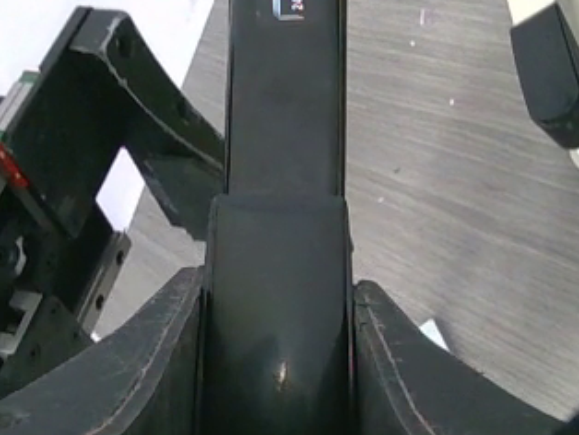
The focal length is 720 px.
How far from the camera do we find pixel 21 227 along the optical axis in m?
0.223

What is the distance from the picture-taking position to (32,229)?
0.228 m

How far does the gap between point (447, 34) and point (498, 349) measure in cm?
19.1

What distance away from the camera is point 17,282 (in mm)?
224

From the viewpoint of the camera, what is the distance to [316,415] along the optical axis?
119 mm

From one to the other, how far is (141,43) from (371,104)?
258 millimetres

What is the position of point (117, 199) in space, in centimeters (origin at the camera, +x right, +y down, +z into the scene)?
(-16.9, -1.7, 71.0)

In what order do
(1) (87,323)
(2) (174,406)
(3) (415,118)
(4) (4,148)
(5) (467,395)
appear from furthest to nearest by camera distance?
1. (3) (415,118)
2. (1) (87,323)
3. (4) (4,148)
4. (2) (174,406)
5. (5) (467,395)

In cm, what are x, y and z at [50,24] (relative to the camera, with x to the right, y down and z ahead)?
(-20.7, -16.7, 62.1)

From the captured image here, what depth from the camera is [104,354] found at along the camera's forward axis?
10.0 centimetres

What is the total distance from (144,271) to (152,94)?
1.322 ft

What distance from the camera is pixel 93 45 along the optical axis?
0.217m

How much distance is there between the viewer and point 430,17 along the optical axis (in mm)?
449

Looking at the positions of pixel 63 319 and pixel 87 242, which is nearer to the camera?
pixel 63 319

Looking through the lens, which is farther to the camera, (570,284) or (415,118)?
(415,118)

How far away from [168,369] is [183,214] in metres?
0.179

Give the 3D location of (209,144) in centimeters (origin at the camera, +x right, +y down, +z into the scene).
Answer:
(-2.8, -2.5, 25.1)

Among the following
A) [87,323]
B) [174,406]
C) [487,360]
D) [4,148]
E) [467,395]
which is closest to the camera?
[467,395]

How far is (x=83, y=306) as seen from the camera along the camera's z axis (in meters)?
0.256

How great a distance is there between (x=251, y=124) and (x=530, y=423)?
8.1 centimetres

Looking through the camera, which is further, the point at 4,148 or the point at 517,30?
the point at 517,30

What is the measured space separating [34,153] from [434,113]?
27.6cm

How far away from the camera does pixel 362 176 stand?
462 millimetres
